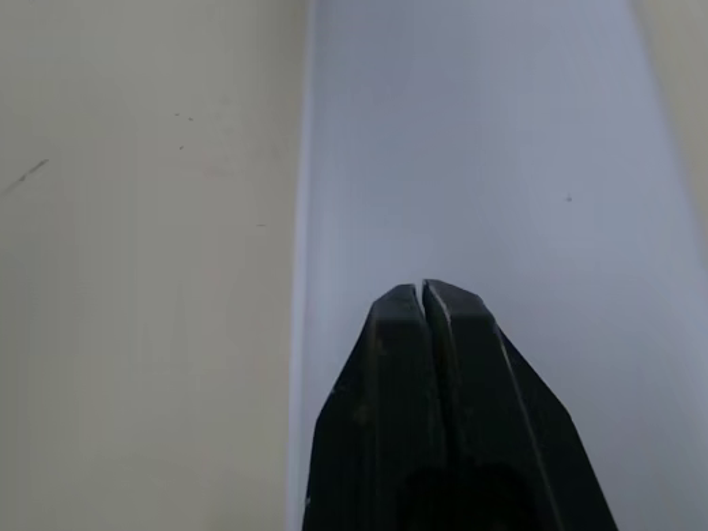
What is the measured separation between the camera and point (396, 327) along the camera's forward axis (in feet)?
0.246

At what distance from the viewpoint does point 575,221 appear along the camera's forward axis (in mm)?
116

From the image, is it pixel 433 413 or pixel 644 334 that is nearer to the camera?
pixel 433 413

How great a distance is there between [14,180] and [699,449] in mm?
183

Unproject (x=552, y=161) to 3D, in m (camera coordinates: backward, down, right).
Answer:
(-0.122, -0.024, 0.046)

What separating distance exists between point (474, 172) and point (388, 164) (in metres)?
0.022

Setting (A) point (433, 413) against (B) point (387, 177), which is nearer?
(A) point (433, 413)

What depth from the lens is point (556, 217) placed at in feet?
0.380

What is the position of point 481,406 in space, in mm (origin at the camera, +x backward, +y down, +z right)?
(-64, 17, 15)

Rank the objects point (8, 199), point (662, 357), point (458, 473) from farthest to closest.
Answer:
point (8, 199), point (662, 357), point (458, 473)

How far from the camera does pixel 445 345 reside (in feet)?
0.238

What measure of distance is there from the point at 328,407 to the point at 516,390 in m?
0.023

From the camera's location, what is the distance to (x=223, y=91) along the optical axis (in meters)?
0.160

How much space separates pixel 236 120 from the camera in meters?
0.155

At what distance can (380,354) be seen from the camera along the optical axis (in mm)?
70

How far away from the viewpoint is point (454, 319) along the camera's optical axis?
7.5cm

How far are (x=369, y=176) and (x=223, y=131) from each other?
50mm

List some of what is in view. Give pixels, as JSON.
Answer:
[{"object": "smooth white lid", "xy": [485, 124]}]
